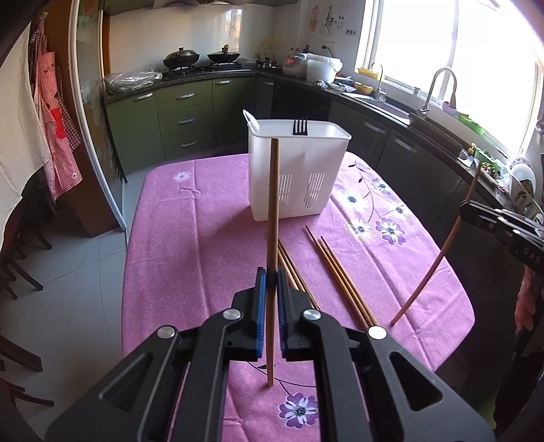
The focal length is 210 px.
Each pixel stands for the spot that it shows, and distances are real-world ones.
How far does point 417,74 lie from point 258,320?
1759 millimetres

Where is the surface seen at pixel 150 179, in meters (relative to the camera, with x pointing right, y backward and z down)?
(-0.277, -0.424, -0.101)

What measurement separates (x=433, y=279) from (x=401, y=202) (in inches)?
8.59

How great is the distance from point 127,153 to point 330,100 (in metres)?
1.579

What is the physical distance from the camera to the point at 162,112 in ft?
4.322

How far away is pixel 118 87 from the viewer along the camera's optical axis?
99.7 centimetres

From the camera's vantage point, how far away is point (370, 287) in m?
0.284

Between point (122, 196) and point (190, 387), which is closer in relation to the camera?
point (190, 387)

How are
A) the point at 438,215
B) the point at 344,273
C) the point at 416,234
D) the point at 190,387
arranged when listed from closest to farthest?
the point at 190,387 → the point at 344,273 → the point at 416,234 → the point at 438,215

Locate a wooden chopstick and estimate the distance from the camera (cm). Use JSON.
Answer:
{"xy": [273, 218], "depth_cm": 13.6}

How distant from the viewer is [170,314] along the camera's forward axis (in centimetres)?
23.2

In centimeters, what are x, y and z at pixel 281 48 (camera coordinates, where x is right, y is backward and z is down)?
(11.5, -162.4, -182.6)

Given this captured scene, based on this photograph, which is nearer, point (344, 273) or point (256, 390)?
point (256, 390)

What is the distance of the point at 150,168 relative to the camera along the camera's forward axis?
1.597m

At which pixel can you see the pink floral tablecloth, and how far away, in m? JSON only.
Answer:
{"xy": [190, 245], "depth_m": 0.312}

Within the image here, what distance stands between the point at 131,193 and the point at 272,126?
162.2cm

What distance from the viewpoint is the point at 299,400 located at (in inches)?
6.82

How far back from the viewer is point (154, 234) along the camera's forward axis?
319mm

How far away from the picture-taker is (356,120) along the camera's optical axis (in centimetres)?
92.5
